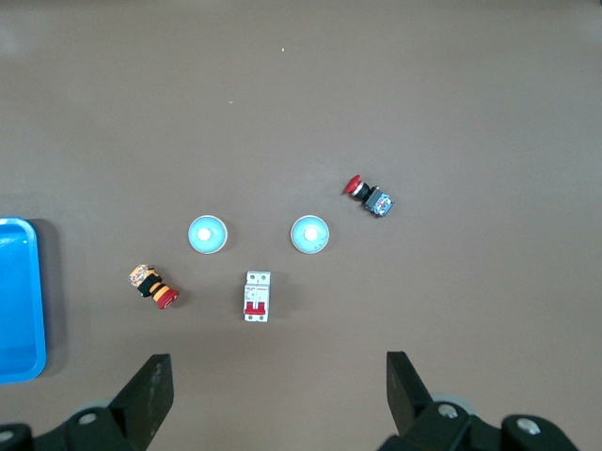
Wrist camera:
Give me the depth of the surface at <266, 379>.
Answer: Looks like 61.6 cm.
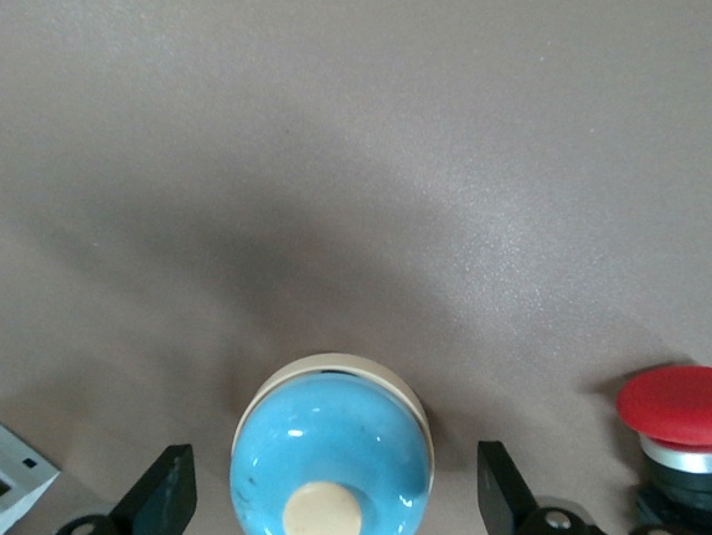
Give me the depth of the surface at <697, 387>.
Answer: Looks like 13.0 cm.
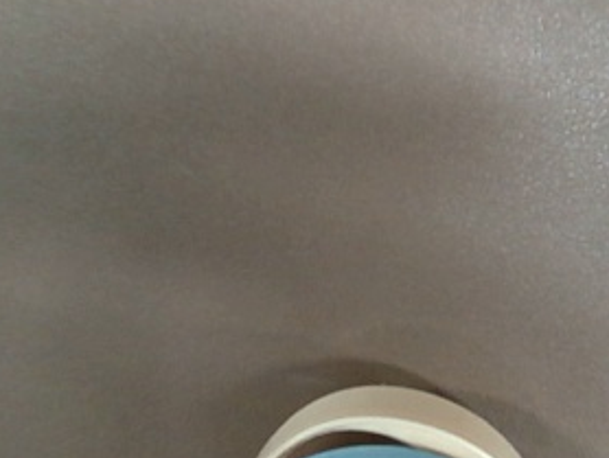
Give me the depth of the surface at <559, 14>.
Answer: Looks like 14.8 cm.
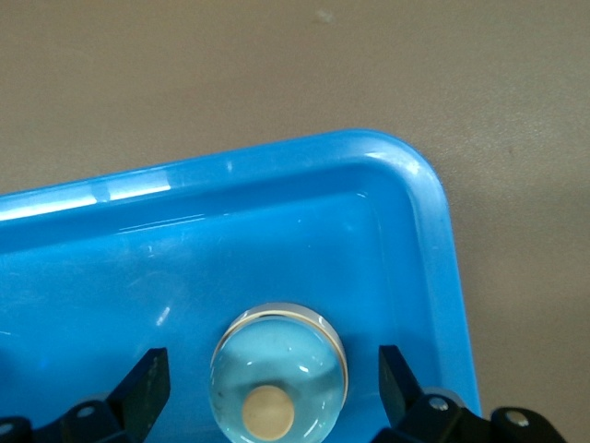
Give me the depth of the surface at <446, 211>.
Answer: Looks like 13.9 cm.
